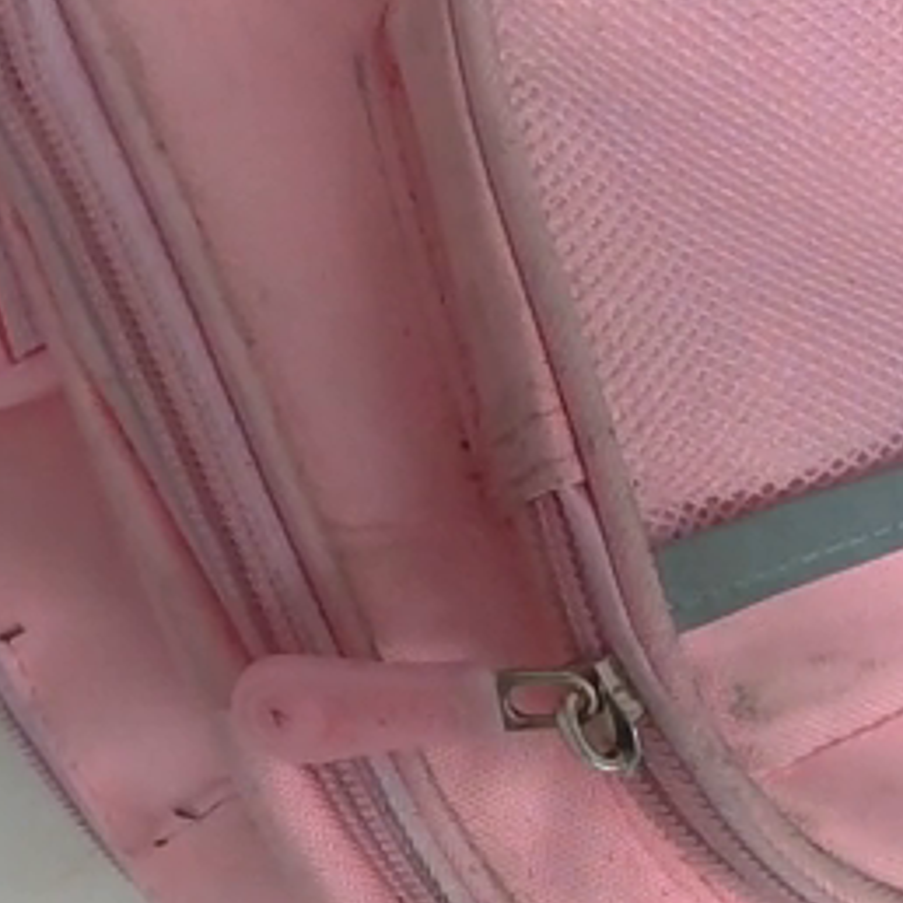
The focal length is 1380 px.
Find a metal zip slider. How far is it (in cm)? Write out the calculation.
Pixel: (586, 705)
Endpoints: (502, 717), (642, 717)
Apparent size = 642 − 502 = 140 px
True size ≈ 1.5 cm
Depth = focal length × true size / apparent size = 1380 × 1.5 / 140 = 14.8 cm
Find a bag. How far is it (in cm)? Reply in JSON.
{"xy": [624, 365], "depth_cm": 15.2}
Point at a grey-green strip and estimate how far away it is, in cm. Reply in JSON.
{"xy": [803, 540], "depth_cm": 15.6}
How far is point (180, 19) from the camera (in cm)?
15.6
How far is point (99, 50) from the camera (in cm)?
15.3
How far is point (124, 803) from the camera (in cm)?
19.6
